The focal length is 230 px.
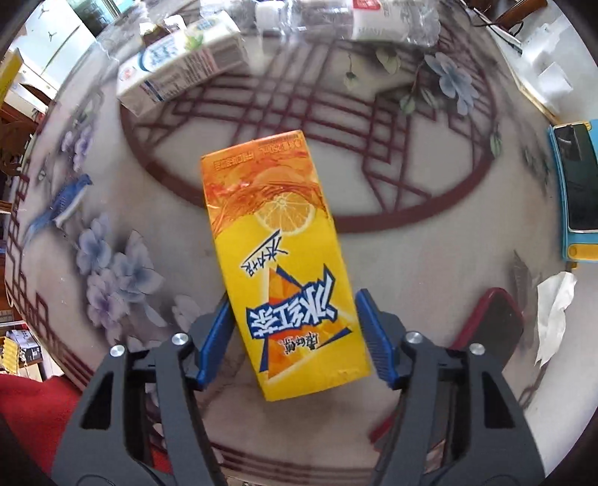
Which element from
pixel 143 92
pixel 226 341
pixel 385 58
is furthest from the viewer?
pixel 385 58

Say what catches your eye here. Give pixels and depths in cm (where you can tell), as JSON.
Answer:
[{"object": "tissue", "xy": [552, 310]}, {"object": "orange iced tea carton", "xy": [283, 257], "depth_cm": 10.2}, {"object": "crushed clear bottle", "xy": [358, 18]}, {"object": "red phone", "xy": [490, 321]}]

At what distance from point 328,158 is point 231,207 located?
76 millimetres

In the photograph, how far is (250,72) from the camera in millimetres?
154

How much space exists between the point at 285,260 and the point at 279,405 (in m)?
0.113

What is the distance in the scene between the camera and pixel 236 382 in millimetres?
131

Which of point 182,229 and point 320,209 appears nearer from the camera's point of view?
point 320,209

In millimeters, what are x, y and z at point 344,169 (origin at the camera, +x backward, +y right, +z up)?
(-146, 31, 43)

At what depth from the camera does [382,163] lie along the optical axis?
147 mm

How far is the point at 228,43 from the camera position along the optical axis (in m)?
0.123

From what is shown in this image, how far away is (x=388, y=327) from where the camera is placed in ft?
0.275

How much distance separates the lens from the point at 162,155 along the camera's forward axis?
0.481 ft

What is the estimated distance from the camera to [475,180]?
14.7cm

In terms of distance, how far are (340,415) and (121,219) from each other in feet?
0.732

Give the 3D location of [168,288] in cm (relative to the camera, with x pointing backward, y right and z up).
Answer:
(-13.7, -8.9, -3.7)

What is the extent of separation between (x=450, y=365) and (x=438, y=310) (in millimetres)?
90

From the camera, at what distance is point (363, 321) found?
0.098 m

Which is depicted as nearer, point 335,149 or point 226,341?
point 226,341
